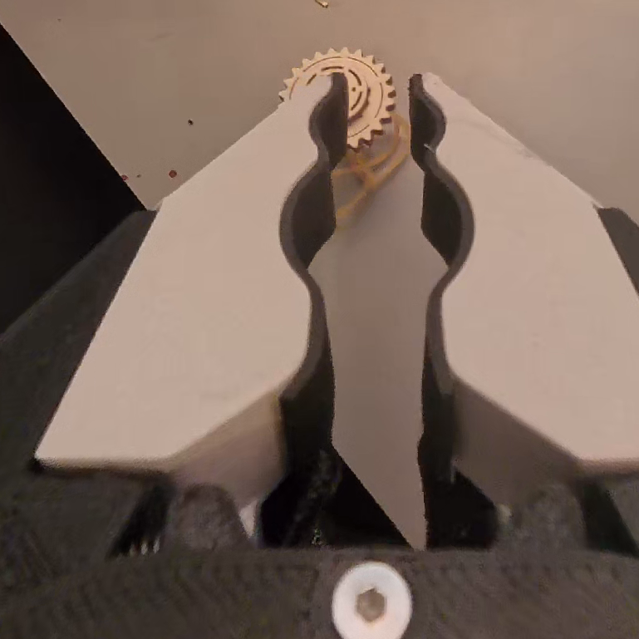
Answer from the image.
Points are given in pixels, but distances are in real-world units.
The spot at <598, 130> lies at a distance from the spot at <577, 412> of about 6 inches.
The depth of the spot at <56, 102> is 10 inches.
Of the spot at <234, 88> and the spot at <282, 191>, the camera is farther from the spot at <234, 88>.
Relative to the camera, the spot at <243, 625> sits at a depth of 2 inches.
From the viewpoint of this photo, the spot at <577, 412> is 3 inches away.
The spot at <598, 130> sits 8 inches from the camera.
The Euclidean distance from the spot at <56, 102> to the spot at <243, 625> measures 9 inches.
Measured from the camera, the spot at <317, 188> is 4 inches away.
